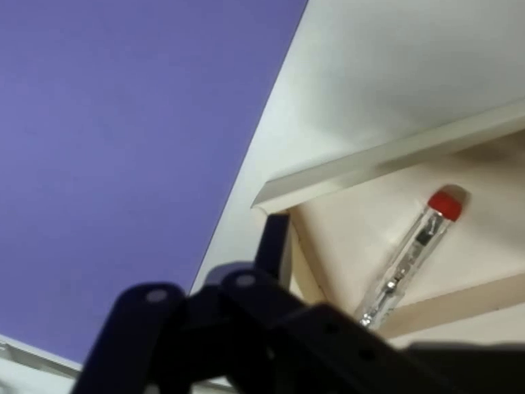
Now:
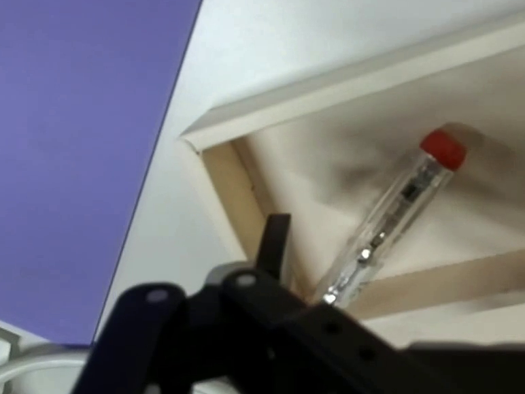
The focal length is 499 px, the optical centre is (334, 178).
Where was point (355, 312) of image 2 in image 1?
[384, 333]
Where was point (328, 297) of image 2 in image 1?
[365, 322]
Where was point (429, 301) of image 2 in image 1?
[441, 321]
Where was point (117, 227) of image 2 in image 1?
[187, 276]
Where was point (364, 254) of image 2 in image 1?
[390, 285]
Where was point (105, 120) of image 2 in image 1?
[184, 192]
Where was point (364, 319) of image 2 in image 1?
[392, 338]
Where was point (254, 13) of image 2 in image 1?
[306, 112]
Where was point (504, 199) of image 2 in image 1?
[492, 240]
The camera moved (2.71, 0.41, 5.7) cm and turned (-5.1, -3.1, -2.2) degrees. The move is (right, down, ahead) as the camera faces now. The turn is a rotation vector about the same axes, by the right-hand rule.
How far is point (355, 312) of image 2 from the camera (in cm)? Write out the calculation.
Same point in image 1: (384, 333)
Lens distortion: small
With the camera's turn undone = (384, 333) rotated by (5.1, 3.1, 2.2) degrees = (405, 289)
Parallax in x = 405 - 355 = 50 px
Pixels from centre = 405 - 334 = 71 px
Depth = (focal length * move right - pixels from centre * move ahead) / parallax = (499 * 2.71 - 71 * 5.7) / 50 = (1352.29 - 404.7) / 50 = 947.59 / 50 = 19.0 cm
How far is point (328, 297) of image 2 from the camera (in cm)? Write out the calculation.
Same point in image 1: (365, 322)
Lens distortion: small
With the camera's turn undone = (365, 322) rotated by (5.1, 3.1, 2.2) degrees = (387, 277)
Parallax in x = 387 - 328 = 59 px
Pixels from centre = 387 - 334 = 53 px
Depth = (focal length * move right - pixels from centre * move ahead) / parallax = (499 * 2.71 - 53 * 5.7) / 59 = (1352.29 - 302.1) / 59 = 1050.19 / 59 = 17.8 cm
